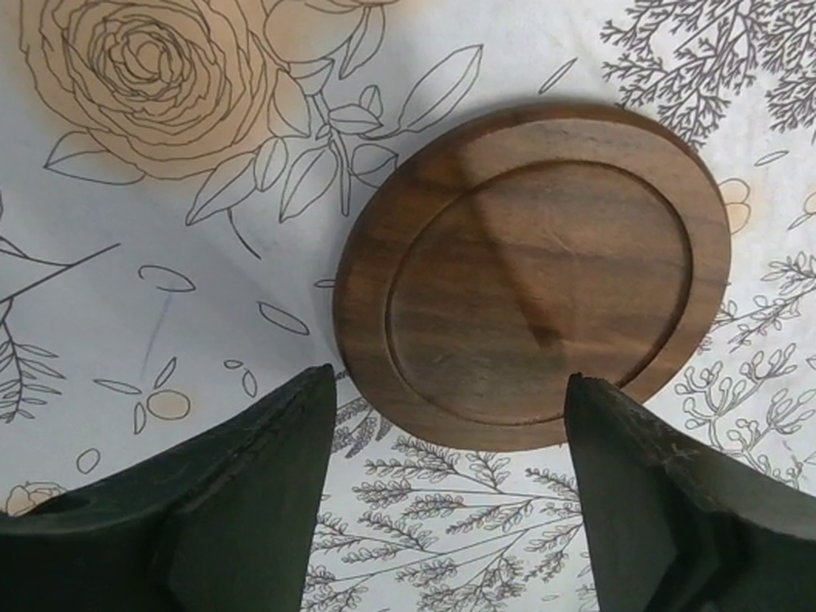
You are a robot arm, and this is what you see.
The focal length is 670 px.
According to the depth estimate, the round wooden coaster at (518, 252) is 5.5 inches from the camera.
